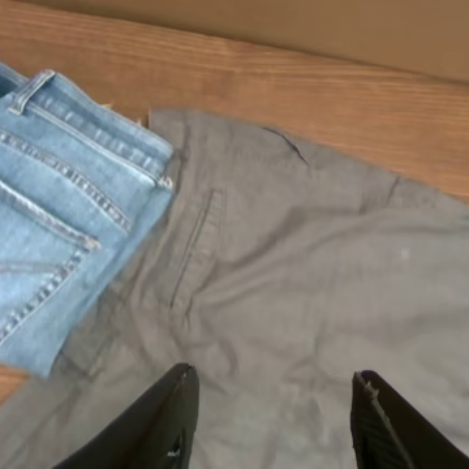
Counting only the direction the gripper points, the denim seen at [17, 186] is ahead of the jaw tips by 29.3 centimetres.
Lining my fingers up with the denim seen at [17, 186] takes a sideways move of 23.7 centimetres left.
